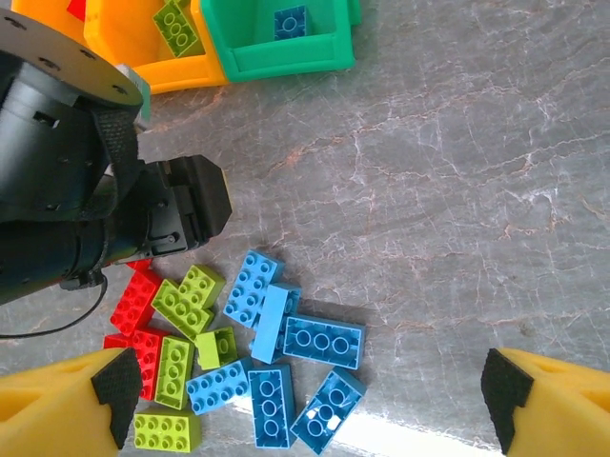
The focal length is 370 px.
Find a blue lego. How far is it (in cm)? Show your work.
Position in the image: (316, 426)
Edge pixels: (313, 399), (343, 421)
Apparent size = sqrt((343 - 313)**2 + (421 - 399)**2) = 37 px
True size ~ 3.1 cm
Distance = focal length * true size / apparent size = 370 * 3.1 / 37 = 31.0 cm
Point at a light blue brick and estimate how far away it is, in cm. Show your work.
Position in the image: (282, 297)
Edge pixels: (261, 361), (286, 284)
Apparent size = sqrt((286 - 261)**2 + (361 - 284)**2) = 81 px
True size ~ 6.7 cm
Distance = focal length * true size / apparent size = 370 * 6.7 / 81 = 30.6 cm
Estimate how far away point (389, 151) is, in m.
0.32
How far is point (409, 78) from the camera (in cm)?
32.2
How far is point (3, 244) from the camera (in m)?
0.15
